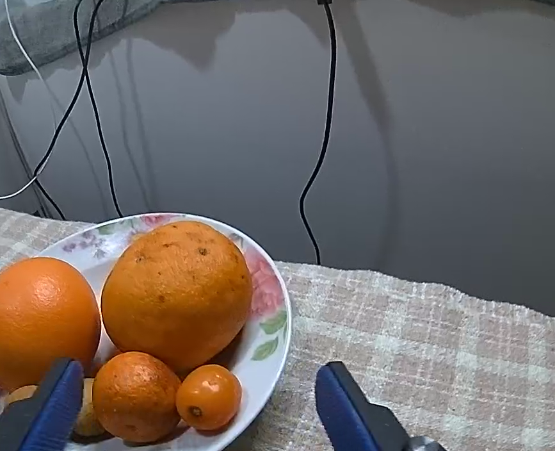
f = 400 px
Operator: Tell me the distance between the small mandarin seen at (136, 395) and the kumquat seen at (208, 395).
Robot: ~2.7 cm
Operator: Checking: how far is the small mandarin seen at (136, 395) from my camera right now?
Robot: ~12.9 cm
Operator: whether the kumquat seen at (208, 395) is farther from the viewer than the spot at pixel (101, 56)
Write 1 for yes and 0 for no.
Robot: 0
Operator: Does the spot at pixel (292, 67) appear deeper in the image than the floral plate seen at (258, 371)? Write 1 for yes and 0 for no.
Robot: 1
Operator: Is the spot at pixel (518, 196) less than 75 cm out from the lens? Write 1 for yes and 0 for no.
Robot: 1
